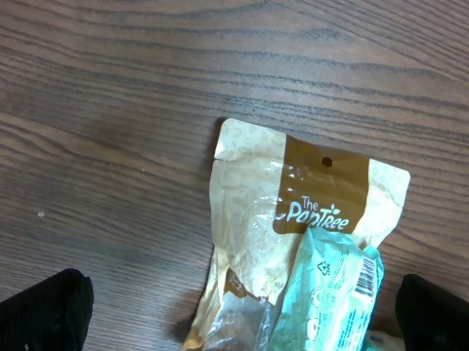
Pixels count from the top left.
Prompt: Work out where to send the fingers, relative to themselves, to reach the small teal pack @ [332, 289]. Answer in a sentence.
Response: I can touch the small teal pack @ [332, 289] with my fingertips by moving 5.8 cm right, 8.0 cm down and 7.8 cm forward.

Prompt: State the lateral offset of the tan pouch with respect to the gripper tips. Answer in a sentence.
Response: The TCP must translate sideways to align with the tan pouch, by 3.2 cm right.

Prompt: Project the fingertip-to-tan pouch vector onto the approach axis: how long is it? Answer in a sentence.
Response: To be level with the tan pouch, the gripper must still advance 10.8 cm.

